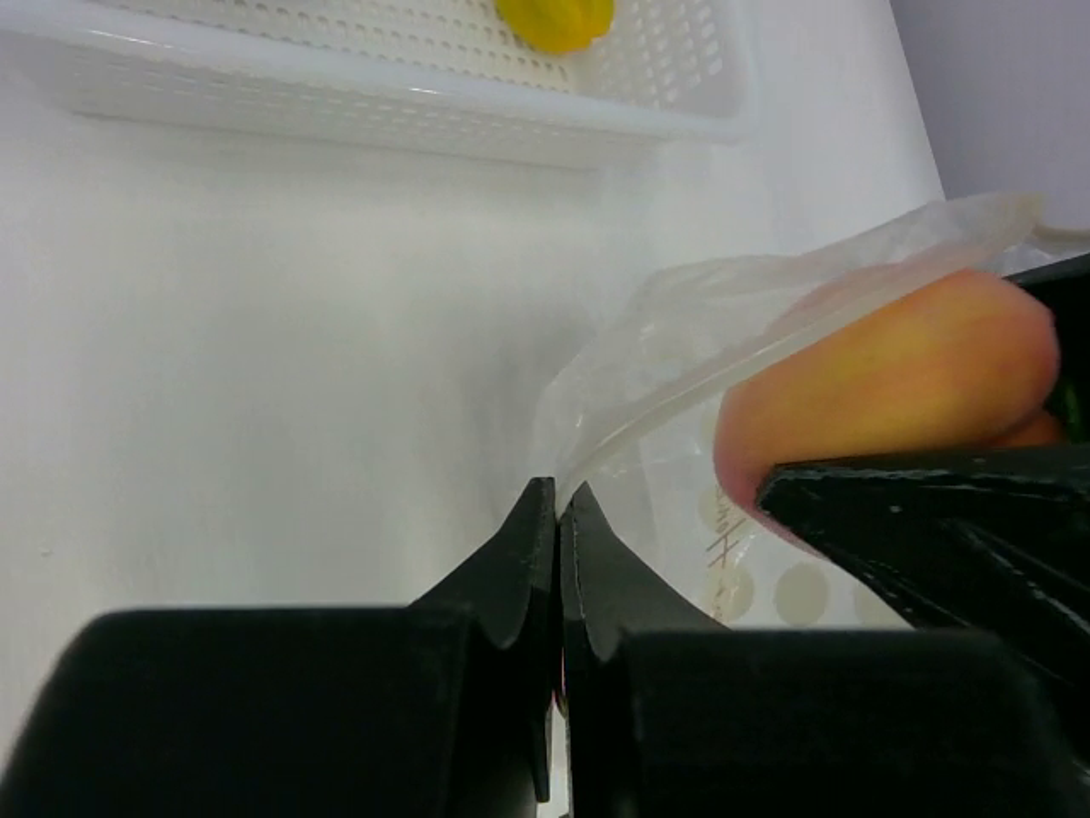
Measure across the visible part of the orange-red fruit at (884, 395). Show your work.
True size: about 2.8 cm
Opposite edges: (850, 326), (911, 450)
Apparent size = sqrt((911 - 850)^2 + (450 - 326)^2) = 138 px
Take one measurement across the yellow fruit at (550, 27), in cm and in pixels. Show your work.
True size: about 5.6 cm
Opposite edges: (511, 27), (608, 27)
Apparent size = 608 - 511 = 97 px
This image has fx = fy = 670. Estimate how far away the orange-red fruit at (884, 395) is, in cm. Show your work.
Distance = focal length * true size / apparent size = 670 * 2.8 / 138 = 13.6 cm
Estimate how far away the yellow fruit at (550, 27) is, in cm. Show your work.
Distance = focal length * true size / apparent size = 670 * 5.6 / 97 = 38.7 cm
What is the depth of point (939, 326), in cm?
13.1
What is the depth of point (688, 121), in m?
0.302
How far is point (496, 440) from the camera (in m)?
0.337
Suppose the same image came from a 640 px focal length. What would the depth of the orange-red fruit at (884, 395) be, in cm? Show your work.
Distance = focal length * true size / apparent size = 640 * 2.8 / 138 = 13.0 cm
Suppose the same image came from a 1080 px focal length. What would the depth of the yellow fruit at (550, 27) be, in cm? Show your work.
Distance = focal length * true size / apparent size = 1080 * 5.6 / 97 = 62.4 cm
